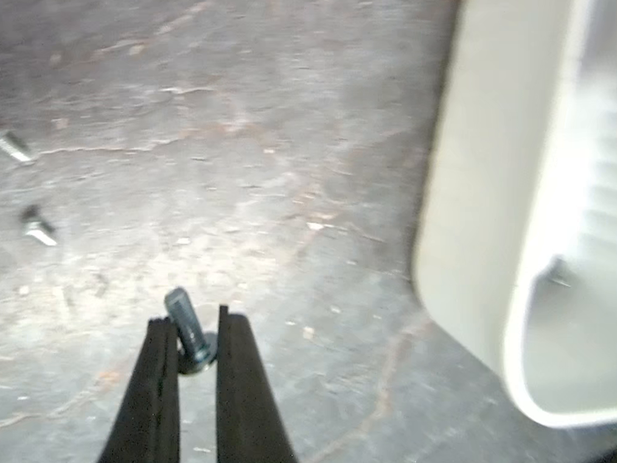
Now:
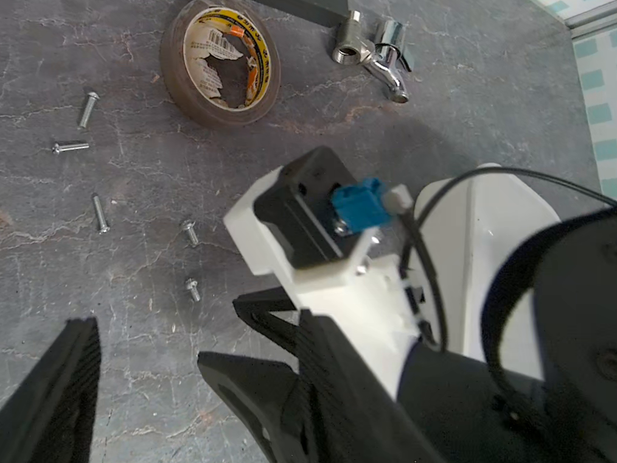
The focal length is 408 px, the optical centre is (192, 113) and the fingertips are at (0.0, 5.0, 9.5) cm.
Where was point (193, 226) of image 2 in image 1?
[8, 135]
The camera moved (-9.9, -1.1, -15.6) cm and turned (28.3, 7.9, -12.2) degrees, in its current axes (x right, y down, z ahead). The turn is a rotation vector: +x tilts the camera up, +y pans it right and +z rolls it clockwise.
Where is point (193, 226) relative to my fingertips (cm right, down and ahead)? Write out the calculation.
Same point in image 1: (8, 135)
Lens distortion: small
Corrected for the turn = (8, 135) rotated by (-28.3, -7.9, 12.2) degrees = (-124, 312)
Shift in x = -124 - 193 = -317 px
Pixels from centre = -124 - 192 = -316 px
Depth = (focal length * move right - pixels from centre * move ahead) / shift = (408 * (-9.9) - (-316) * (-15.6)) / (-317) = (-4039.2 - 4929.6) / (-317) = -8968.8 / (-317) = 28.3 cm
Right of the camera ~ 0.1 cm
Down from the camera ~ 7.4 cm
From the fingertips = (right, down, depth) - fingertips = (0.1, 7.4, 28.3) - (0.0, 5.0, 9.5) = (0.1, 2.4, 18.8) cm
Between the fingers? no
